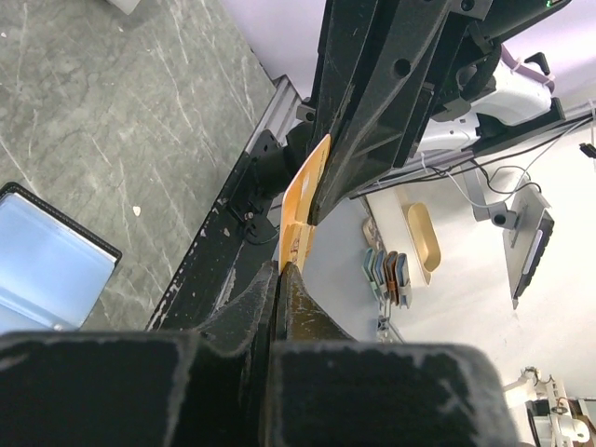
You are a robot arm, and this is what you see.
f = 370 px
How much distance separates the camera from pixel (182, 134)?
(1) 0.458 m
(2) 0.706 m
(1)
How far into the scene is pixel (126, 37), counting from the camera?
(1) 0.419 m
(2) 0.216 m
(1)
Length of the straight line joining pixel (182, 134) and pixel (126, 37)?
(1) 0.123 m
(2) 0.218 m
(1)
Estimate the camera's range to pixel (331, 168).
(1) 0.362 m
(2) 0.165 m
(2)
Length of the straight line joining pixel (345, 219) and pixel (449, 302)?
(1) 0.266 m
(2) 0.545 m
(2)
